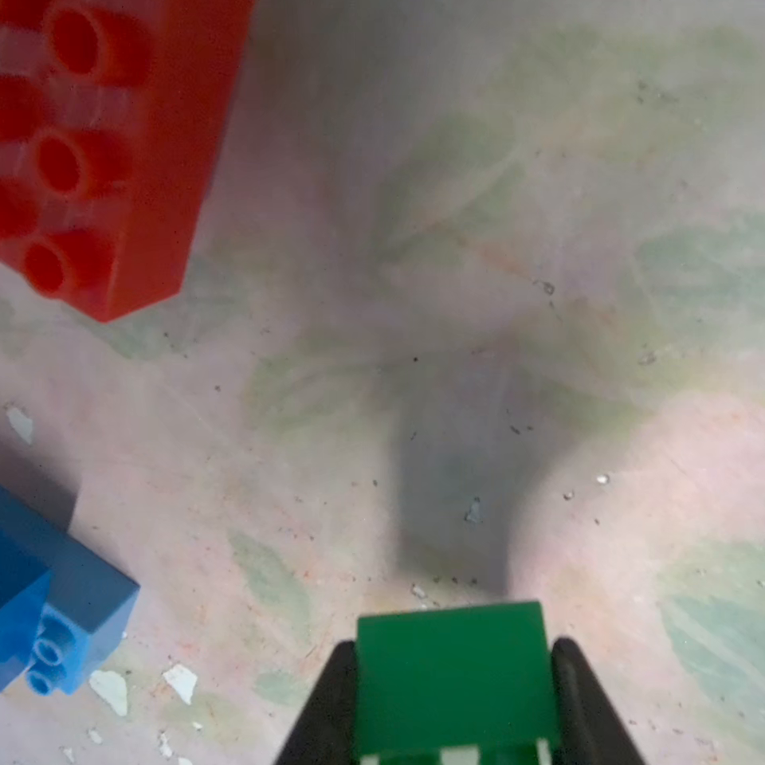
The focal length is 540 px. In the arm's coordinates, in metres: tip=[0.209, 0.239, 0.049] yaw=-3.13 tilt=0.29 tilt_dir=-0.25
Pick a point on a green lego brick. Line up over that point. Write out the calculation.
Green lego brick: at (457, 686)
Spot straight below the gripper: (448, 657)
Gap right in the picture: about 0.004 m
Gap up in the picture: about 0.005 m (as if seen from straight overhead; perspective puts the point's pixel below the landing spot)
Picture right, in the arm's axes = (cos(yaw), sin(yaw)) = (cos(-3.13), sin(-3.13)) = (-1.000, -0.012)
Picture up, in the arm's axes = (-sin(yaw), cos(yaw)) = (0.012, -1.000)
Move = gap right * picture right + gap up * picture up = 0.004 * (-1.000, -0.012) + 0.005 * (0.012, -1.000) = (-0.004, -0.005) m
New position = tip + move = (0.209, 0.239) + (-0.004, -0.005) = (0.205, 0.234) m
Distance to move = sqrt((-0.004)^2 + (-0.005)^2) = 0.006 m
Lined up already (within 0.02 m)? 0.006 < 0.02, so yes
